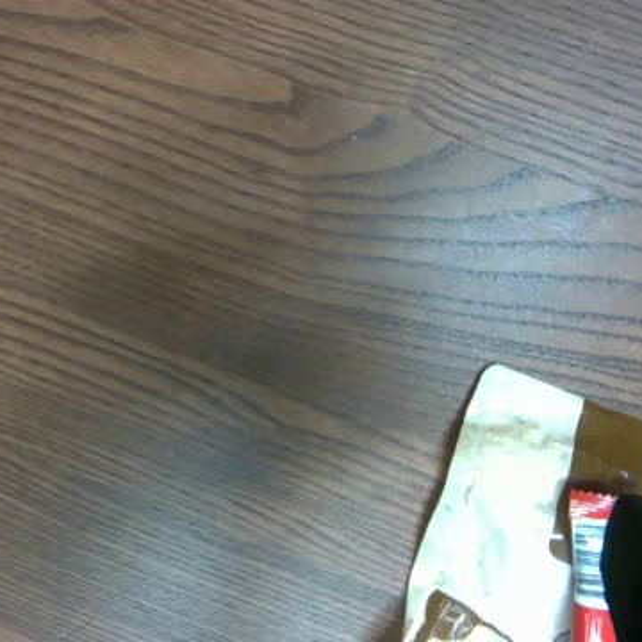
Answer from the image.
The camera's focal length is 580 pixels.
Measured from the camera, the beige snack bag at pixel 544,439 is 24.1 cm away.
To line the gripper up with the beige snack bag at pixel 544,439, it needs to move 10.7 cm to the right.
